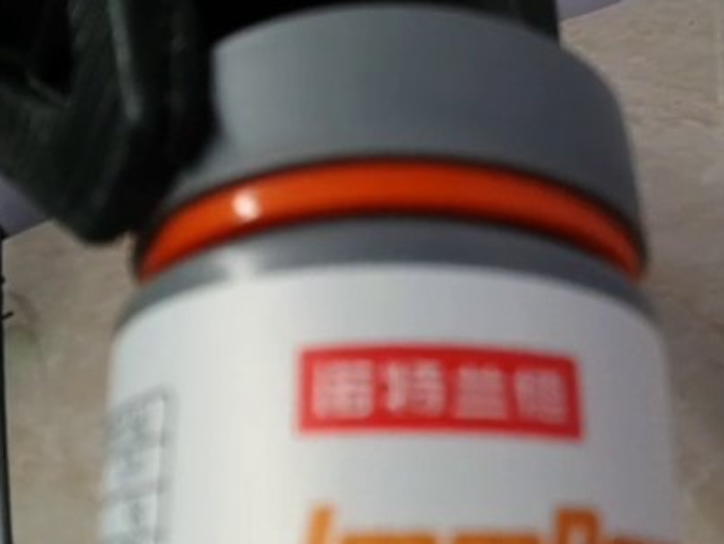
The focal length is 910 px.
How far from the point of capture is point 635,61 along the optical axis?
68.4 cm

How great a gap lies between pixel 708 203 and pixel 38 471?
405mm

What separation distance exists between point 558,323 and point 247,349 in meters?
0.02

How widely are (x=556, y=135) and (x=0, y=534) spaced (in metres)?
0.44

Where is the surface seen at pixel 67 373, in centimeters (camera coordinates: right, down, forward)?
(-17.7, 6.1, 53.3)

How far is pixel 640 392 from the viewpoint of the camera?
0.221ft

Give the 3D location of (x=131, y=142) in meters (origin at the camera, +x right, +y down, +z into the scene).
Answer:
(-0.019, -0.011, 0.073)

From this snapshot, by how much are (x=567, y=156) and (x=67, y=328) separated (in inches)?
21.49

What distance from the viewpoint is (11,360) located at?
55.9 cm

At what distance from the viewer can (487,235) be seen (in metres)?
0.07

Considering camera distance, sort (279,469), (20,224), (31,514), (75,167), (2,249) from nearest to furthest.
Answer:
(279,469)
(75,167)
(31,514)
(2,249)
(20,224)

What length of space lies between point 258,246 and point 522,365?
0.02m

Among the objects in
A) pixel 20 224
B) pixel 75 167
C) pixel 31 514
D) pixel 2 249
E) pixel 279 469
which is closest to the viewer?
pixel 279 469

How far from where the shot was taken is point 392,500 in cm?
5.7

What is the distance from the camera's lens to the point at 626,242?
0.244 feet

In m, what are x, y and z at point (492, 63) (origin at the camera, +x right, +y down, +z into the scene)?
(0.010, -0.016, 0.071)

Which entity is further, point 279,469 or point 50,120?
point 50,120

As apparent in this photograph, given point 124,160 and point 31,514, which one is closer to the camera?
point 124,160

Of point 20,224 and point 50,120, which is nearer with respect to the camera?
point 50,120

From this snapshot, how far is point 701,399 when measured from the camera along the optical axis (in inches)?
15.51

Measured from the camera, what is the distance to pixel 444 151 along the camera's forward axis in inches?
2.61

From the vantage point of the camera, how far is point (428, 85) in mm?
68

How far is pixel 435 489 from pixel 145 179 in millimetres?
36
